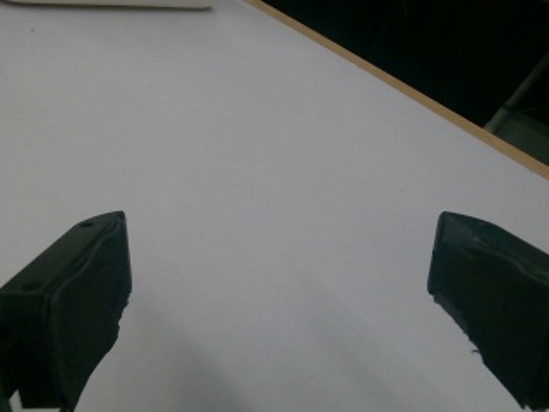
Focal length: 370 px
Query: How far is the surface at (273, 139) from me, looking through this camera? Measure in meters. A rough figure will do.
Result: 0.26 m, roughly.
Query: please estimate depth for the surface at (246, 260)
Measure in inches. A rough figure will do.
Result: 7 in or so.
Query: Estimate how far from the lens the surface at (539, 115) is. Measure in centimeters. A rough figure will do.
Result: I'd say 146 cm.
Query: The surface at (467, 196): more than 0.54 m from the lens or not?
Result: no
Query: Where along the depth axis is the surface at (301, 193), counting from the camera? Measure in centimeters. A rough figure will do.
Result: That's 22 cm.
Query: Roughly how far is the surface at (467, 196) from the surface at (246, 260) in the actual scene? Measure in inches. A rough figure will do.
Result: That's roughly 8 in.
